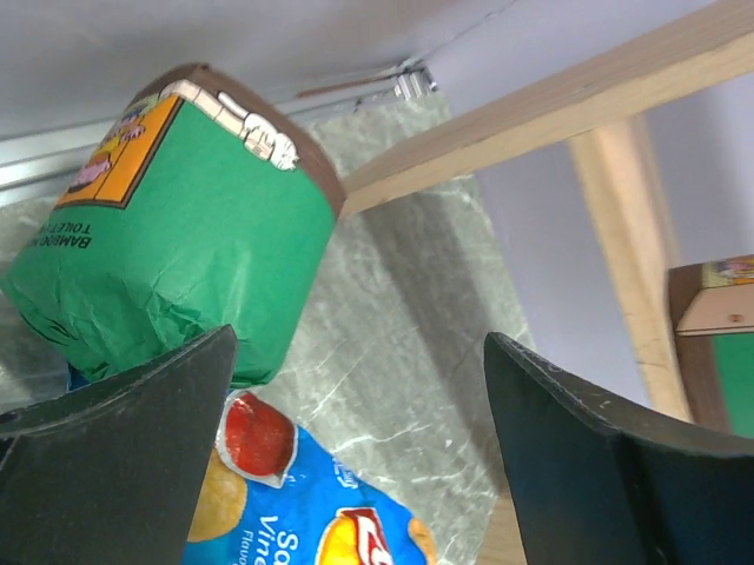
is the blue snack bag at 280,503 more right than the gripper fingers
Answer yes or no.
=> no
Distance of the green roll from the gripper fingertips? Use cm. A rough figure will do.
=> 7
From this vantage point, how far off is the blue snack bag at 280,503? Use cm. A rough figure will do.
=> 25
